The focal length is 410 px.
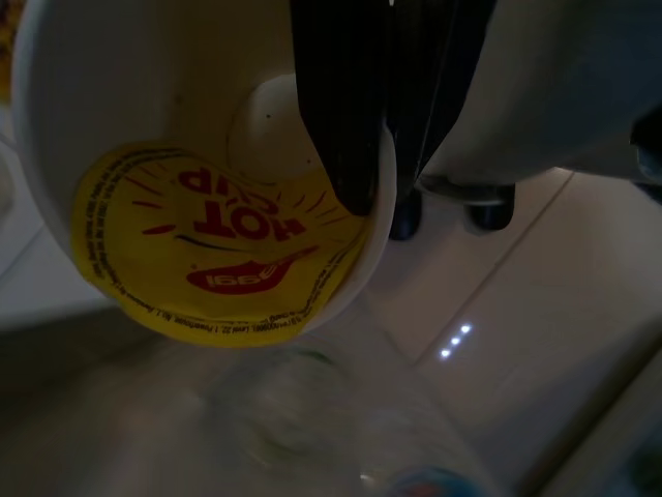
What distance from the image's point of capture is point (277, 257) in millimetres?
114

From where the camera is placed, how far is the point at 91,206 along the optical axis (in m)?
0.095

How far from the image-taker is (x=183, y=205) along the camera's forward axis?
11.6 centimetres

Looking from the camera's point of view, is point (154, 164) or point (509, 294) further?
point (509, 294)

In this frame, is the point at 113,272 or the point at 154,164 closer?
the point at 113,272

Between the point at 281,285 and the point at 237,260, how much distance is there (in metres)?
0.018

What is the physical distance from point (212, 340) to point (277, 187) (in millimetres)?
82

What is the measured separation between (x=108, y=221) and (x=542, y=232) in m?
0.716

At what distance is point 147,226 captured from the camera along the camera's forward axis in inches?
4.02

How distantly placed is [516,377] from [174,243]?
72.3 centimetres

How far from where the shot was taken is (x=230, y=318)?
0.280ft

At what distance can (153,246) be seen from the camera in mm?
98

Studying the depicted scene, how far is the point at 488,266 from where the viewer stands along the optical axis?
681 millimetres

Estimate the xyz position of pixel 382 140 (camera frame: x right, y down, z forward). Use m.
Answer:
(0.010, -0.021, 0.073)

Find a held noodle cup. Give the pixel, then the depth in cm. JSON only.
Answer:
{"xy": [208, 243], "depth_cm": 11.1}

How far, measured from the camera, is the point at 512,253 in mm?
681

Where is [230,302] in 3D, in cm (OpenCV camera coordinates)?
(-2.2, 1.0, 9.1)

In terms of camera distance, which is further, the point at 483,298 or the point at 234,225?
the point at 483,298
